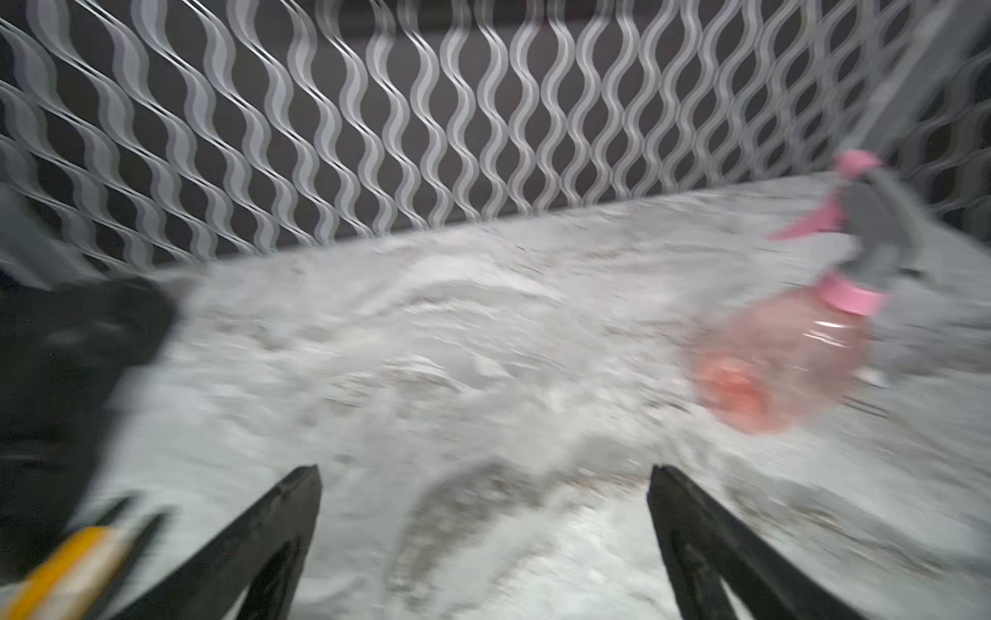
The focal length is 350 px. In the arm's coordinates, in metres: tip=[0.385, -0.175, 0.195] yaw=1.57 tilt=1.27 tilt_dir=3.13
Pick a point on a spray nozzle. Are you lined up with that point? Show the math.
Spray nozzle: at (879, 225)
Where the gripper would land, going straight down: (479, 595)
Offset right in the picture ≈ 0.231 m
Offset up in the picture ≈ 0.137 m
Picture right, in the arm's axes = (cos(yaw), sin(yaw)) = (cos(1.57), sin(1.57)) = (0.001, 1.000)
Picture up, in the arm's axes = (-sin(yaw), cos(yaw)) = (-1.000, 0.001)
Move = offset right × picture right + offset up × picture up = 0.231 × (0.001, 1.000) + 0.137 × (-1.000, 0.001) = (-0.137, 0.231) m
New position = tip + move = (0.385, -0.175) + (-0.137, 0.231) = (0.248, 0.056) m
Distance to move = √((-0.137)² + 0.231²) = 0.269 m
Lined up (within 0.02 m)? 0.269 ≥ 0.02, so no
